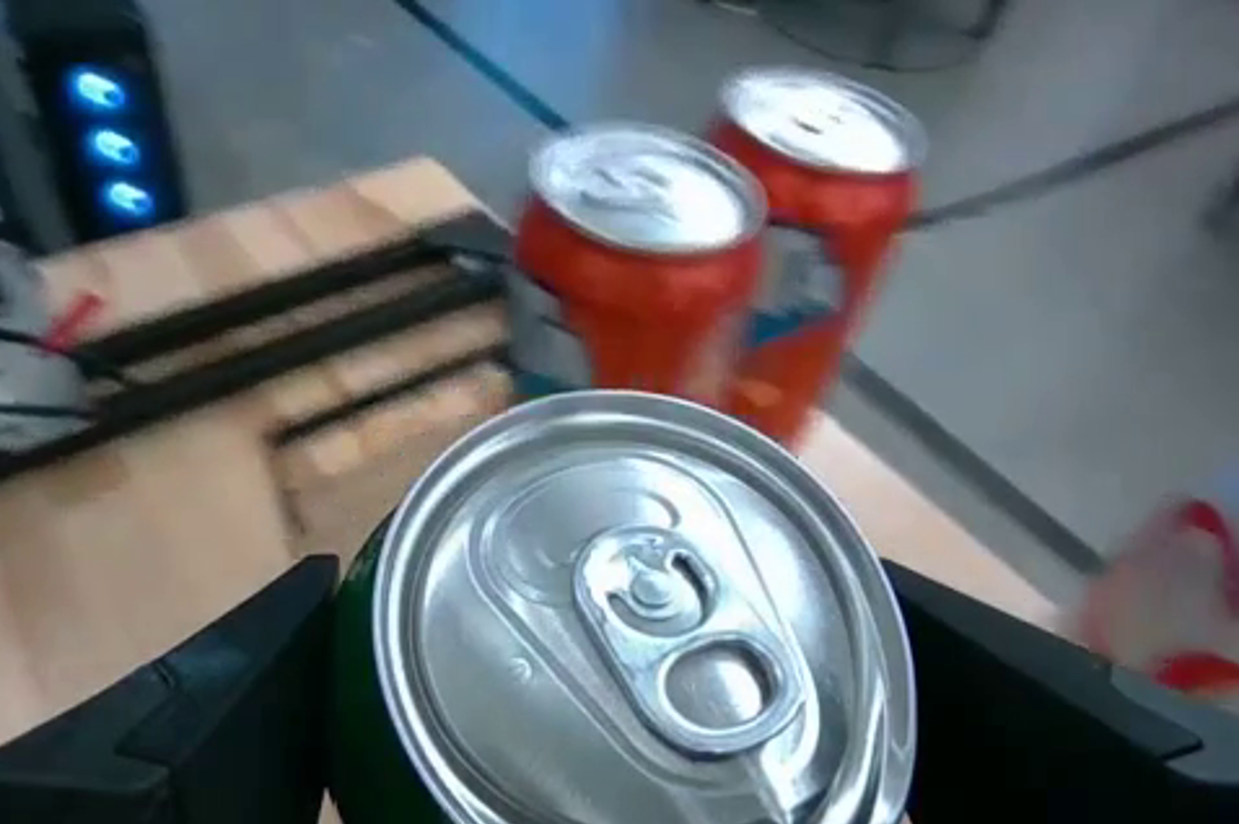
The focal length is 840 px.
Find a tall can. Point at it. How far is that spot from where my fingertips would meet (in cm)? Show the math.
Where the fingertips would meet: pixel (625, 602), depth ≈ 10.9 cm
Tall can: pixel (620, 695), depth ≈ 8.0 cm
Ahead = object depth − fingertip depth = 8.0 − 10.9 = -2.9 cm
Right of the fingertips ≈ -0.3 cm
Down from the fingertips ≈ 0.4 cm
Total distance = √(ahead² + right² + down²) = √((-2.9)² + (-0.3)² + 0.4²) = 2.9 cm
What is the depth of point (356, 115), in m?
2.43
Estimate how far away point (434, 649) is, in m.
0.08
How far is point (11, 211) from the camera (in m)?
1.49
